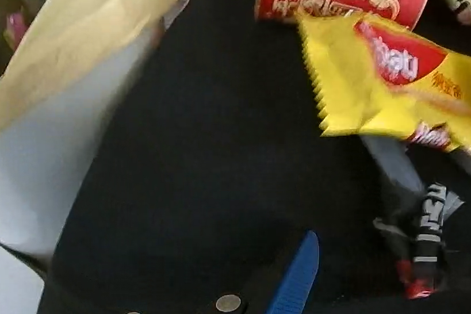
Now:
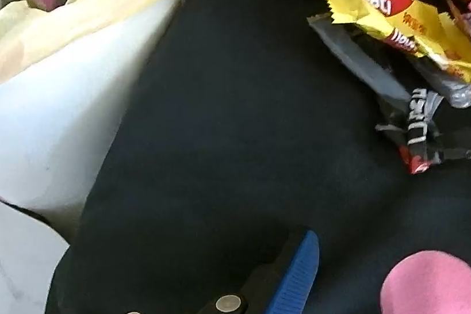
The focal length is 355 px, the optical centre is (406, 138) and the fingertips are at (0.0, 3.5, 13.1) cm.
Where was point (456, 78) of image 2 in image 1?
out of view
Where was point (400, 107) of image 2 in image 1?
[410, 203]
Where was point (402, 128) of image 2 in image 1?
[408, 234]
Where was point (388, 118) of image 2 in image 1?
[391, 214]
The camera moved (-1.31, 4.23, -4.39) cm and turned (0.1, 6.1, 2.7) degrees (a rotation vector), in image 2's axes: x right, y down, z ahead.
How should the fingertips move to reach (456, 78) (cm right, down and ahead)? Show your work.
Same point in image 1: out of view, so can't triangulate
Depth: about 19.6 cm
Right of the camera = (x - centre x) * depth / focal length = (456 - 406) * 19.6 / 355 = 2.8 cm
Down from the camera = (y - centre y) * depth / focal length = (78 - 138) * 19.6 / 355 = -3.3 cm
Offset = (right, down, depth) - fingertips = (2.8, -3.3, 19.6) - (0.0, 3.5, 13.1) = (2.8, -6.8, 6.5) cm
Between the fingers? no
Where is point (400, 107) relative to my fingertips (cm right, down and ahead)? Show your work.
Same point in image 1: (410, 203)
Lens distortion: small
With the camera's turn undone = (410, 203) rotated by (-0.1, -6.1, -2.7) degrees = (375, 205)
Shift in y = 205 - 107 = 98 px
Pixels from centre = 205 - 138 = 67 px
Depth = (focal length * move down - pixels from centre * move ahead) / shift = (355 * 4.23 - 67 * (-4.39)) / 98 = (1501.65 - (-294.13)) / 98 = 1795.78 / 98 = 18.3 cm
Right of the camera = (x - centre x) * depth / focal length = (400 - 406) * 18.3 / 355 = -0.3 cm
Down from the camera = (y - centre y) * depth / focal length = (107 - 138) * 18.3 / 355 = -1.6 cm
Offset = (right, down, depth) - fingertips = (-0.3, -1.6, 18.3) - (0.0, 3.5, 13.1) = (-0.3, -5.1, 5.2) cm
Between the fingers? no
